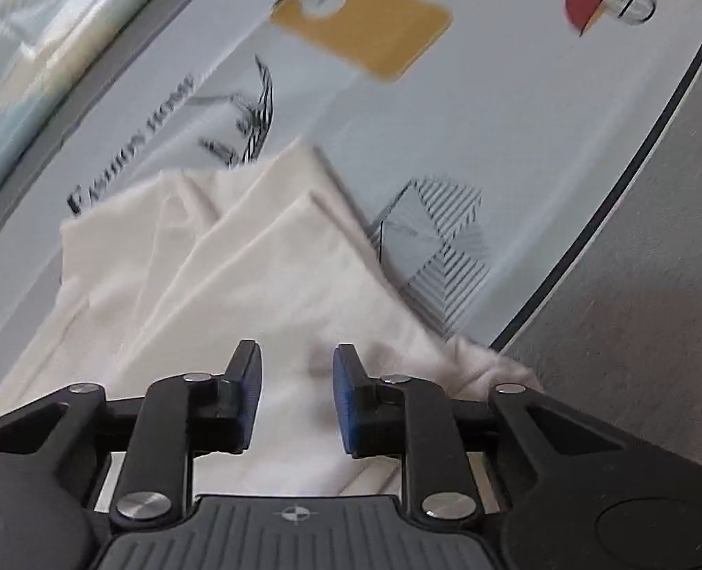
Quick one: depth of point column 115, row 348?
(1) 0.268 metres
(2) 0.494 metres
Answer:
1
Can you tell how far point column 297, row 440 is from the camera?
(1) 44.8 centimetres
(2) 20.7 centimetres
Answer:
2
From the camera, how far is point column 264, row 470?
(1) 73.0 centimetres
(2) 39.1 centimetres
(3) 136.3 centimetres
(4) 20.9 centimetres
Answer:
4
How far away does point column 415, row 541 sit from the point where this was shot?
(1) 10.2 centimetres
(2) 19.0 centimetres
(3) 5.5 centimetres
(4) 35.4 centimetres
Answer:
3
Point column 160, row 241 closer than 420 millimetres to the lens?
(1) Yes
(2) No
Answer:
1
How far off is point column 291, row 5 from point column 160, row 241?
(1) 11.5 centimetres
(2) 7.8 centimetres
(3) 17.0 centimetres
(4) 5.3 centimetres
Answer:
3
